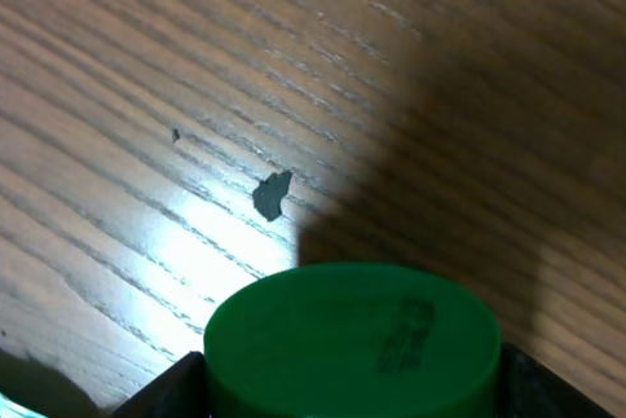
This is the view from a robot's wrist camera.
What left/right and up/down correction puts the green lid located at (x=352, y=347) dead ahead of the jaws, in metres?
right by 0.002 / up by 0.016

